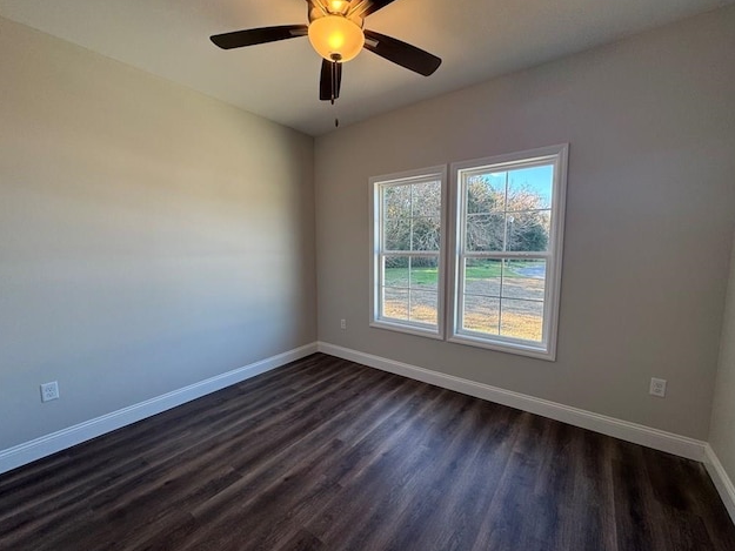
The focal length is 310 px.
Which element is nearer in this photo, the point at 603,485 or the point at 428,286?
the point at 603,485

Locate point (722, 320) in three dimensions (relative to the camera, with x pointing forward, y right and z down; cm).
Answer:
(183, 211, 27)

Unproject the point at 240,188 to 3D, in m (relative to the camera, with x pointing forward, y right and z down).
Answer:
(3.07, -1.24, -0.85)

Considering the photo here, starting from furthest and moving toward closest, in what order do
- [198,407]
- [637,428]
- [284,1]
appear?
[198,407] → [637,428] → [284,1]

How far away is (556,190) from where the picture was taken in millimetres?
2314

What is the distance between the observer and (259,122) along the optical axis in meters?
3.18

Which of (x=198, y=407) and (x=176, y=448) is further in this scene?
(x=198, y=407)

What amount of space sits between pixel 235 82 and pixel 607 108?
9.01 ft

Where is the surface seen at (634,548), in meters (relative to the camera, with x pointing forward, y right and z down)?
(1.38, 1.20, 1.22)

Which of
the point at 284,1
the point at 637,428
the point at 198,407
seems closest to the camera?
the point at 284,1

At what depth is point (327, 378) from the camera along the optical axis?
317cm

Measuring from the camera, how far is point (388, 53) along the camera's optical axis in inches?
65.6

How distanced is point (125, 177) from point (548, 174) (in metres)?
3.18

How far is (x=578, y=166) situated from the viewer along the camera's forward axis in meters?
2.21

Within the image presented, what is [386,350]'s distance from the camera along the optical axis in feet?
11.1

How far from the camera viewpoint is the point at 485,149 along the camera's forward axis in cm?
259

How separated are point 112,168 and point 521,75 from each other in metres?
3.10

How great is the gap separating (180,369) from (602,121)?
3749 mm

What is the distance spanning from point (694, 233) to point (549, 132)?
110cm

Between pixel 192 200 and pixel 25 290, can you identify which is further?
pixel 192 200

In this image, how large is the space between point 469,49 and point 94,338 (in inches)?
130

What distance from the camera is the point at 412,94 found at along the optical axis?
2.75 meters

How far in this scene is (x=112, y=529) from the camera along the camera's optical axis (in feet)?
4.93
